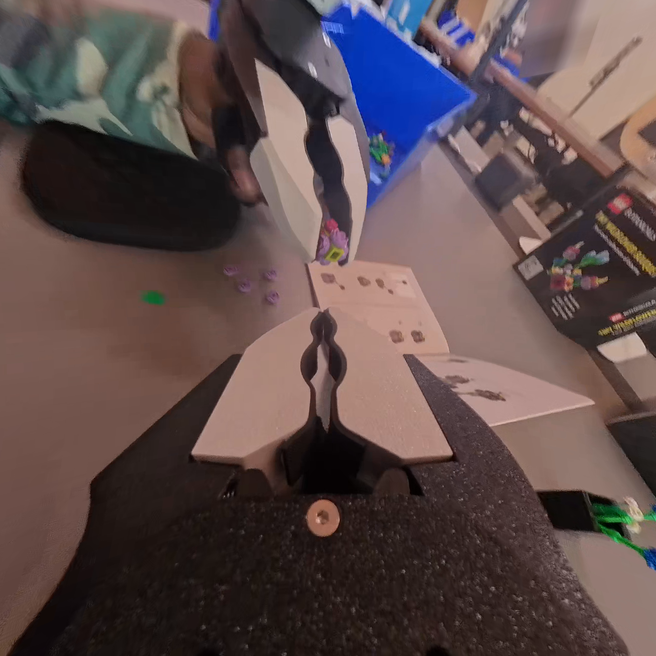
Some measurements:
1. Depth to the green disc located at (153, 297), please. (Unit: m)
The range from the camera to the green disc located at (153, 297) is 0.169 m.
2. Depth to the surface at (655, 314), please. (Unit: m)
The range from the camera to the surface at (655, 314) is 0.300 m.
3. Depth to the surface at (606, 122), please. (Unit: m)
The range from the camera to the surface at (606, 122) is 3.075 m.
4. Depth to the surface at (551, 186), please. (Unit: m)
The range from the camera to the surface at (551, 186) is 1.515 m.
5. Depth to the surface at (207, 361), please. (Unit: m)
The range from the camera to the surface at (207, 361) is 0.163 m.
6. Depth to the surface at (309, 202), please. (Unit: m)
The range from the camera to the surface at (309, 202) is 0.128 m.
